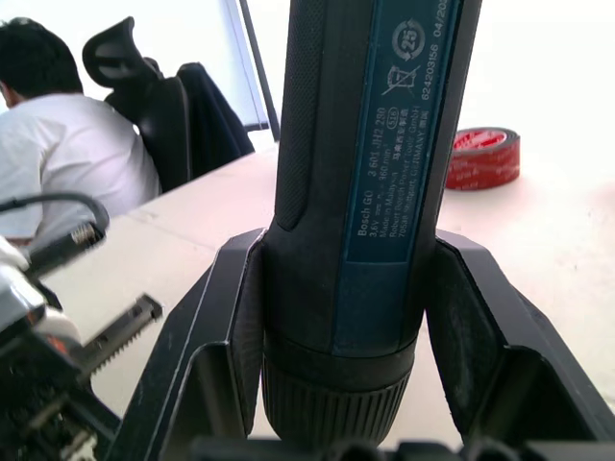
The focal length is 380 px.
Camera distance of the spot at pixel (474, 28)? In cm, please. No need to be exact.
6 cm
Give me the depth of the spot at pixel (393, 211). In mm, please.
69 mm
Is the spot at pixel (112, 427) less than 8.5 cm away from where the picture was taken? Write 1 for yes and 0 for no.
0
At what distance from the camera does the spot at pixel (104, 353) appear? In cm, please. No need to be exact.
16 cm
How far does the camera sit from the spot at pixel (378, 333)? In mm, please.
78 mm
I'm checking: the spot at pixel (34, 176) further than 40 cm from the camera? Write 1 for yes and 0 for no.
1
